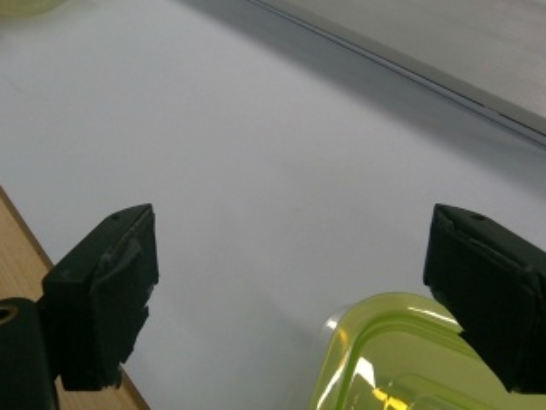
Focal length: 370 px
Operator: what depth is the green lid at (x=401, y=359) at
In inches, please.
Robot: Looks like 6.2 in.
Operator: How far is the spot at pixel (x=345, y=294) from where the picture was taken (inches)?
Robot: 6.9 in, roughly.
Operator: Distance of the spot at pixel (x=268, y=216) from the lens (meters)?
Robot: About 0.202 m from the camera.
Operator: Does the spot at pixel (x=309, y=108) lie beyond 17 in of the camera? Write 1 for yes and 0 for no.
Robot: 0
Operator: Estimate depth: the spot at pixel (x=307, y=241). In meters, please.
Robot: That's 0.192 m.
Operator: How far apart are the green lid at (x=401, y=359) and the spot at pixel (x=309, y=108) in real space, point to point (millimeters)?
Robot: Approximately 163 mm.
